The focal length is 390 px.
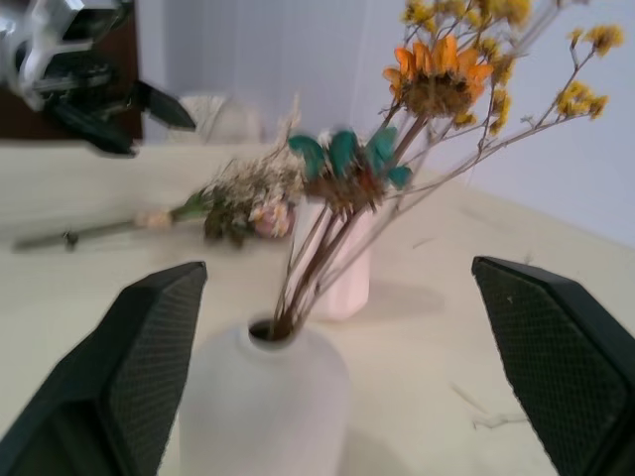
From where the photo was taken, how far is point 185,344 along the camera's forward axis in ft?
0.283

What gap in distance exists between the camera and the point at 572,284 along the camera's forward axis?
7.3 cm

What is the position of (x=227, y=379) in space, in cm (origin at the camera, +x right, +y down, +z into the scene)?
(-3.1, 5.4, 14.7)

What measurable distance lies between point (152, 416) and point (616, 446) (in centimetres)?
7.5

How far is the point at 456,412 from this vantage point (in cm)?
26.0

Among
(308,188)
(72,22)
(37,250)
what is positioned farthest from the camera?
(37,250)

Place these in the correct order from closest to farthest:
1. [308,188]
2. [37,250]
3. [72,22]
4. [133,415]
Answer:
[133,415] < [308,188] < [72,22] < [37,250]

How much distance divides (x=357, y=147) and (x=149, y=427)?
94 mm

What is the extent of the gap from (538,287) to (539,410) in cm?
2.4

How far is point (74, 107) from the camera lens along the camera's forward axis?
0.963 ft

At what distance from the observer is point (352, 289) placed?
317mm

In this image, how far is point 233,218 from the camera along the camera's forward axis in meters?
0.418

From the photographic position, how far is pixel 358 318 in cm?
34.1

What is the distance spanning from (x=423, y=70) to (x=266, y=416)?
0.137 meters

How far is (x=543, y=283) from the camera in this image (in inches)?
2.93

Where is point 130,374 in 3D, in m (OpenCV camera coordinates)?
(-0.028, 0.022, 0.061)

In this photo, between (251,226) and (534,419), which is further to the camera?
(251,226)

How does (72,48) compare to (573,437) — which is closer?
(573,437)

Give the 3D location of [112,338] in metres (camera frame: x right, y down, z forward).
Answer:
(-0.032, 0.017, 0.063)

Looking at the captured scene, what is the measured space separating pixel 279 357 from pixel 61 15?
272 millimetres

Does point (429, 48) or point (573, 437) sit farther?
point (429, 48)

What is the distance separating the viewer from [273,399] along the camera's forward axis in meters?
0.144

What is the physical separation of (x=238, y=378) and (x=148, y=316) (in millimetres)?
89
